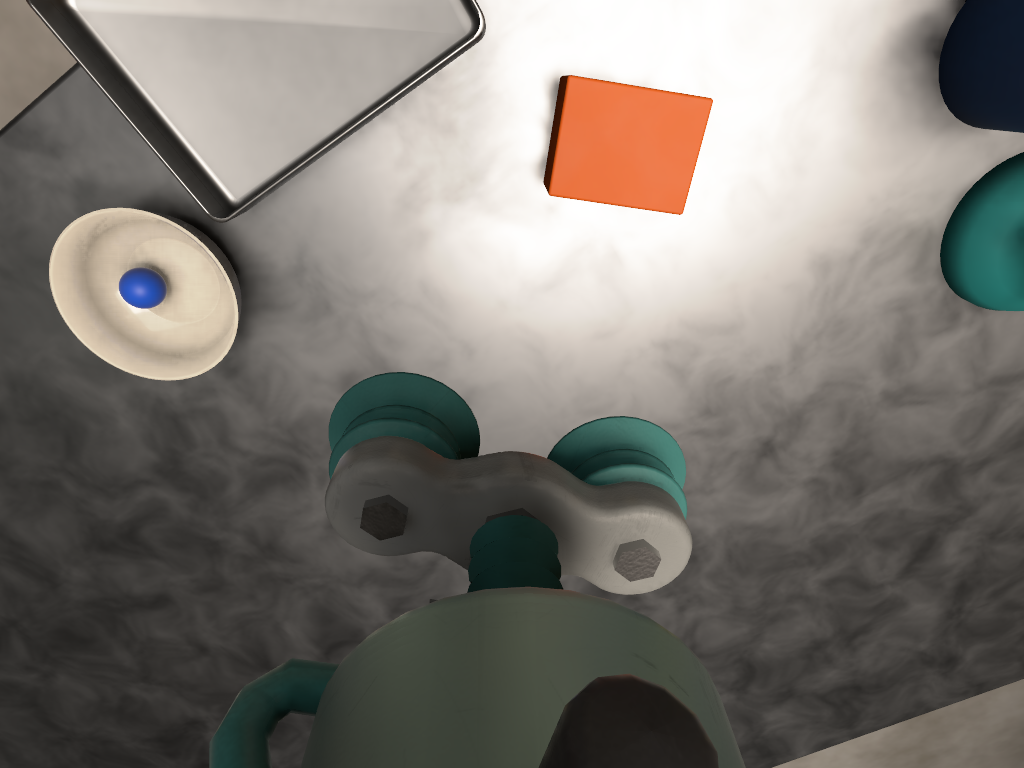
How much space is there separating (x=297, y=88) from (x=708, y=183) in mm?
290

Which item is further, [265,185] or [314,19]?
[265,185]

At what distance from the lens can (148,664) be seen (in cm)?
64.4

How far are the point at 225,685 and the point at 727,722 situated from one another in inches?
29.53

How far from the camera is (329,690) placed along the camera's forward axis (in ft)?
0.222

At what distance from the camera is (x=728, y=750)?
60mm

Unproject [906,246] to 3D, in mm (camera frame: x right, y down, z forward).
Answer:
(300, -105, 451)

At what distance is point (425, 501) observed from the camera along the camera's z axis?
0.350ft

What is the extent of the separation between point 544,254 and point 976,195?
311 millimetres

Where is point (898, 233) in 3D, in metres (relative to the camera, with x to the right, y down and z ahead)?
(0.291, -0.113, 0.447)

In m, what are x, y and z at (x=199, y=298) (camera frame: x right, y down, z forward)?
(-0.238, -0.065, 0.451)

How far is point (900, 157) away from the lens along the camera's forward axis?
422 mm

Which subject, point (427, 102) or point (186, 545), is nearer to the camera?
point (427, 102)

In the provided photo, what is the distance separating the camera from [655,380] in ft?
1.637

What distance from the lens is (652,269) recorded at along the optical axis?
0.455m

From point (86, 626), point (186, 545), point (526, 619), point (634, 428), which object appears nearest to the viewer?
point (526, 619)

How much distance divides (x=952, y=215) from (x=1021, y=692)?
2.463 m

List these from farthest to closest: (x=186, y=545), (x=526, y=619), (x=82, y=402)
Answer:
(x=186, y=545) > (x=82, y=402) > (x=526, y=619)

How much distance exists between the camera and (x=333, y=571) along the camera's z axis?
589 millimetres

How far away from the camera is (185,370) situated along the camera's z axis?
0.439m

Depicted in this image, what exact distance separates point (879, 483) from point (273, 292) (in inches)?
22.05

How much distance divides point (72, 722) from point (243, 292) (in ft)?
1.961

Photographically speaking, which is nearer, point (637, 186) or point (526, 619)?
point (526, 619)
